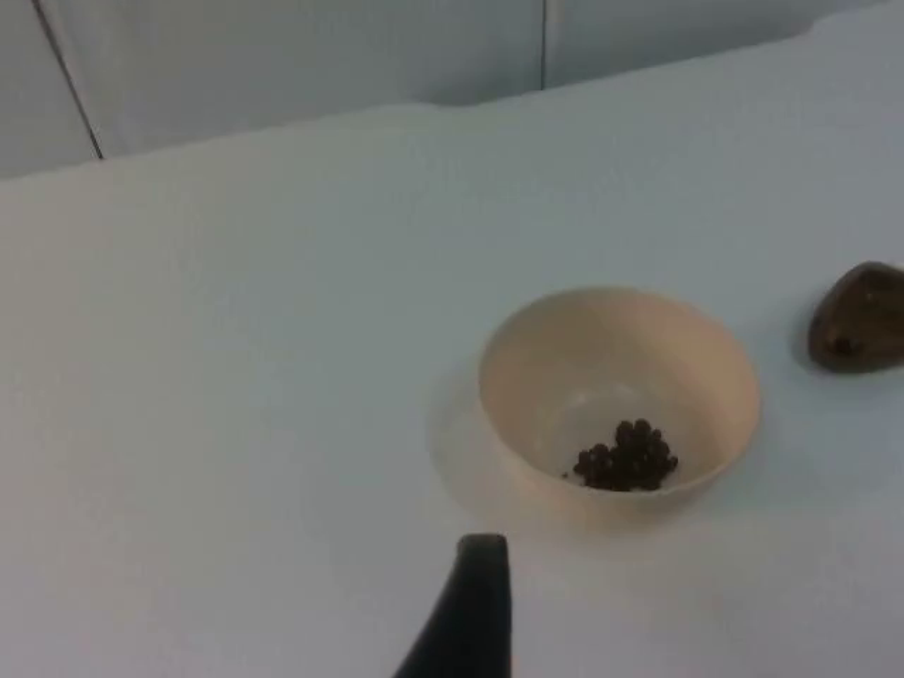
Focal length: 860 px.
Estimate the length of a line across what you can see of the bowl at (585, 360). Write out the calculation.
Actual size ≈ 14.4 cm
Opposite edges: (480, 394), (759, 394)
Size in the image = 759 - 480 = 279 px
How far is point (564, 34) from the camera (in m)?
0.779
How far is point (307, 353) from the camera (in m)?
0.567
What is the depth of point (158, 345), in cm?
57.7
